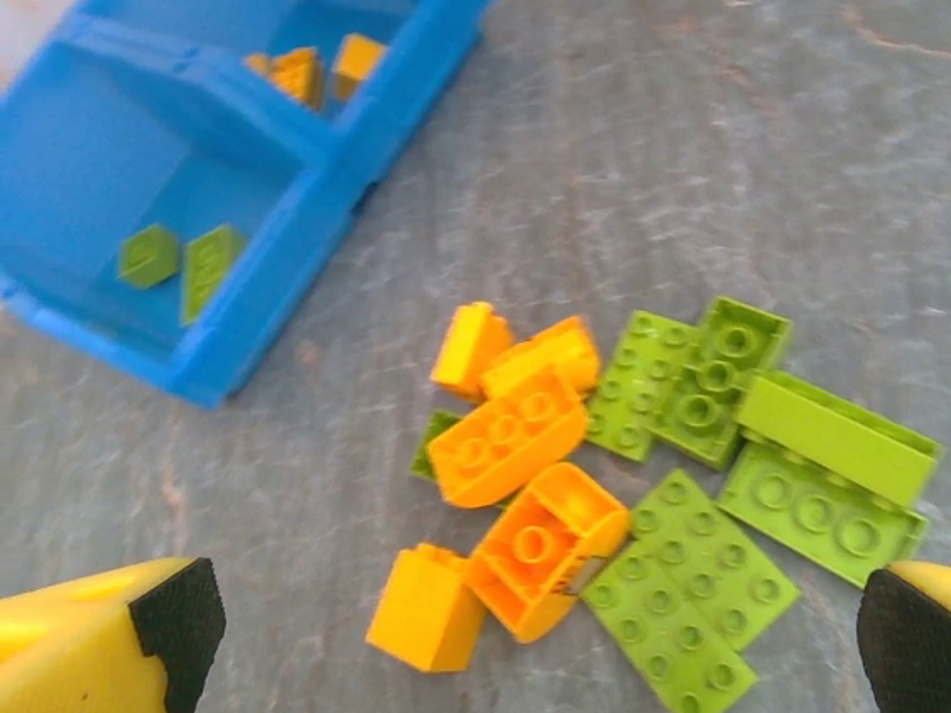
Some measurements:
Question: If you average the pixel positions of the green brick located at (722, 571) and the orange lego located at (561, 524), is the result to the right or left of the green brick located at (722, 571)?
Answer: left

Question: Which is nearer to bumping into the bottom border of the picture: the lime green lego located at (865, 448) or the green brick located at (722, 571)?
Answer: the green brick

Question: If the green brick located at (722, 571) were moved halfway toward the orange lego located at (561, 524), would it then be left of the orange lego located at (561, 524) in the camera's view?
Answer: no

